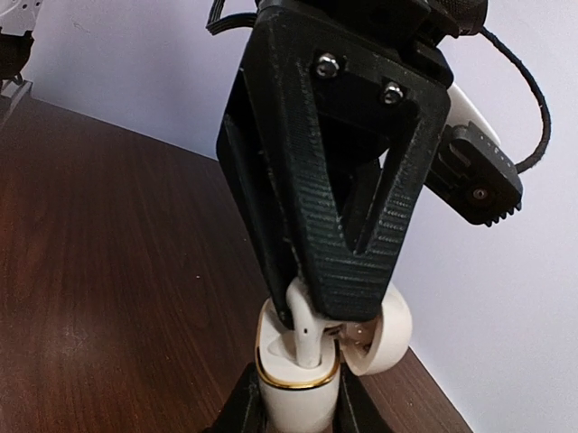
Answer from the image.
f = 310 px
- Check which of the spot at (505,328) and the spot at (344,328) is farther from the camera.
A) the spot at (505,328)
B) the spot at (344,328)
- A)
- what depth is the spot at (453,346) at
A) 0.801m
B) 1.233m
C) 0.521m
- C)
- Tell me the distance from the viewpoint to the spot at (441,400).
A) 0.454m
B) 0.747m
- A)
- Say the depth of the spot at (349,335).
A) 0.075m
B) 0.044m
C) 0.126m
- A)
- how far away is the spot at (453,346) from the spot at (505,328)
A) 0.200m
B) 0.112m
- B)
